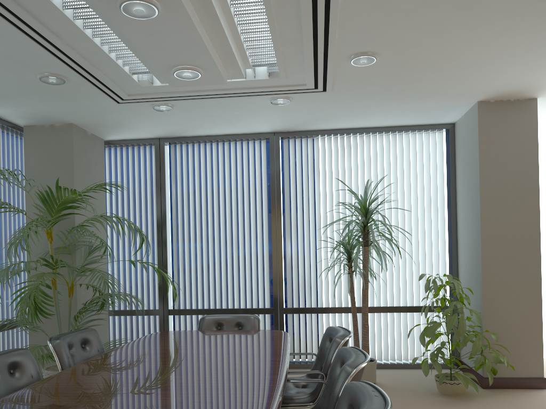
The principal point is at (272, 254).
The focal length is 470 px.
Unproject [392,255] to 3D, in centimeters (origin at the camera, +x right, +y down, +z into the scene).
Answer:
(152, 1, 598)

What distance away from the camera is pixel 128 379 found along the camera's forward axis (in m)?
2.79

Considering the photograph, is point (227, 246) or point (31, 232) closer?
point (31, 232)

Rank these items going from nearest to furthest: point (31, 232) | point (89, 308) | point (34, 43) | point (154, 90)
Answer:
1. point (34, 43)
2. point (154, 90)
3. point (89, 308)
4. point (31, 232)

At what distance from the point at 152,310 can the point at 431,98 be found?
4222 millimetres

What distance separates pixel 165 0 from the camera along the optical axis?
2526 millimetres

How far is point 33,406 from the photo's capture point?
2336 millimetres

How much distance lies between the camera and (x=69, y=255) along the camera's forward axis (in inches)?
213

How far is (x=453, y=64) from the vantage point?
3956mm

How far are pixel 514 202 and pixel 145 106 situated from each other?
399 centimetres

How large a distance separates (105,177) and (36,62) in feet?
9.10

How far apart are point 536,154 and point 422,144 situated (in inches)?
54.5

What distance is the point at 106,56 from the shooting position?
3.61 metres

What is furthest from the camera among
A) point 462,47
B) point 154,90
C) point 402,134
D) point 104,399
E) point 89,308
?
point 402,134

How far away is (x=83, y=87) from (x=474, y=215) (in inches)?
164

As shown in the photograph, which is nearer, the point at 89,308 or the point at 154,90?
the point at 154,90

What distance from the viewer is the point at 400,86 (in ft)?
14.6

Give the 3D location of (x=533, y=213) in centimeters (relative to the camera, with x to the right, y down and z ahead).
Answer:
(272, -43, 492)

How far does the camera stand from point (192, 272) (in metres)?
6.27

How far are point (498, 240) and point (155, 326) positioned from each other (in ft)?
14.3

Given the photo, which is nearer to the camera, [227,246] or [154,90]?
[154,90]

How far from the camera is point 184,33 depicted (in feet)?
9.53

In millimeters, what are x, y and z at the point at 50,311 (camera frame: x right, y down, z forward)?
(-2363, 605, 5003)
